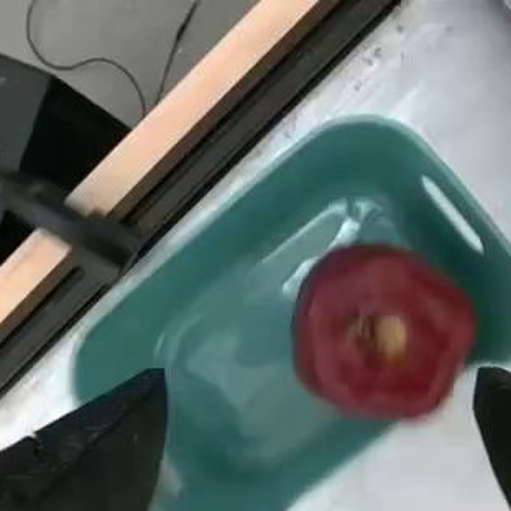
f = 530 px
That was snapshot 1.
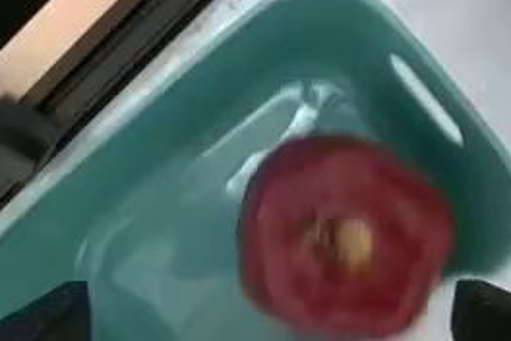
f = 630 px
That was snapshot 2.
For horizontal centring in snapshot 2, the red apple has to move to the left.
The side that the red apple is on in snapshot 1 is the right.
